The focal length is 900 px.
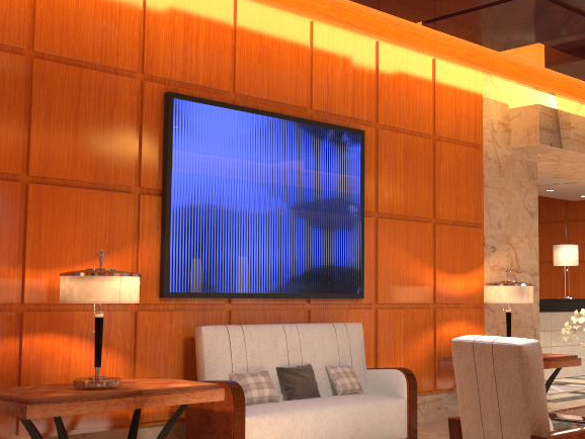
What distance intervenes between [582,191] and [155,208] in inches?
399

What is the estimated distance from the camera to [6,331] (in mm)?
5607

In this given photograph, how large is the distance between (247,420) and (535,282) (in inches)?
186

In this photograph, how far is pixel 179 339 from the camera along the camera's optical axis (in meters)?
6.43

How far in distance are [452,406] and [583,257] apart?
30.6 ft

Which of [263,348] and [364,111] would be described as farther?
[364,111]

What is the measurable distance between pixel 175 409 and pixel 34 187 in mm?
1821

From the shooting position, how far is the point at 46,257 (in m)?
5.80

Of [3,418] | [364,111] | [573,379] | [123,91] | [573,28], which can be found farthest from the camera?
[573,379]

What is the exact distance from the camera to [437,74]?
28.0 feet

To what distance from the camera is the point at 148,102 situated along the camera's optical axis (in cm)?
637

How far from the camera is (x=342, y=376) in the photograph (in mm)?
6834

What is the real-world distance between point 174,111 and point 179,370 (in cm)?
183

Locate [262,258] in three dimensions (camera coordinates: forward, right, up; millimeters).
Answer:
(6904, -225, -298)

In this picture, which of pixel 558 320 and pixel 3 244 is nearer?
pixel 3 244

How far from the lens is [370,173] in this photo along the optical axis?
784 centimetres

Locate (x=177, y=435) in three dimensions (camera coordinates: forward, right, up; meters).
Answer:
(6.42, -0.80, -1.52)

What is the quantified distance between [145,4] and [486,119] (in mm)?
4086

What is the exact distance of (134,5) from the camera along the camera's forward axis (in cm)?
634

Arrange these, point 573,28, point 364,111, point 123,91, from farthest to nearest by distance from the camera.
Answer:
point 364,111 > point 573,28 > point 123,91

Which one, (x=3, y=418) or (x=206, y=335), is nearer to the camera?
(x=3, y=418)

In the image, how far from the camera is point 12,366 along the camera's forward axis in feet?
18.4

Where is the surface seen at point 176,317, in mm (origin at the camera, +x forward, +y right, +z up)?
(6420, -812, -689)
